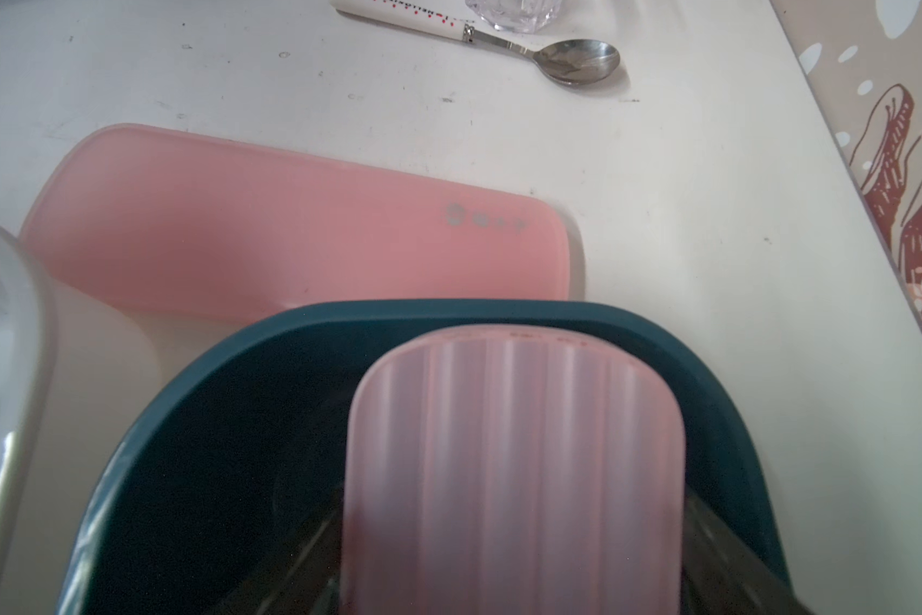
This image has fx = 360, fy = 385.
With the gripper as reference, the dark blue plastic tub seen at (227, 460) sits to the left.
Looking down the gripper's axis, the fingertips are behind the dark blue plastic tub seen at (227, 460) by 1.2cm.
